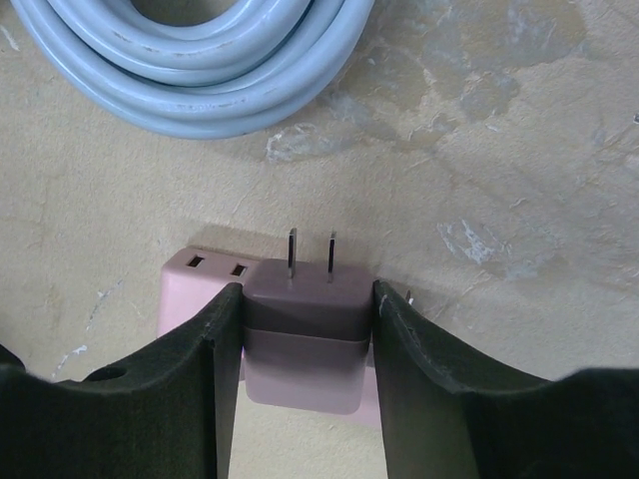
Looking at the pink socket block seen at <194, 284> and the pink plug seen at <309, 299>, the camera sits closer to the pink plug.
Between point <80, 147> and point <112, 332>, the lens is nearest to point <80, 147>.
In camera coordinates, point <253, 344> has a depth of 13.8 cm.
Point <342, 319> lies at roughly 13.2 cm from the camera.
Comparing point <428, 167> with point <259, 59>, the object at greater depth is point <428, 167>.
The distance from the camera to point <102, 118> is 16.9 cm.
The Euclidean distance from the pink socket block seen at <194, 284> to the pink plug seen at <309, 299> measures 5.5 cm.
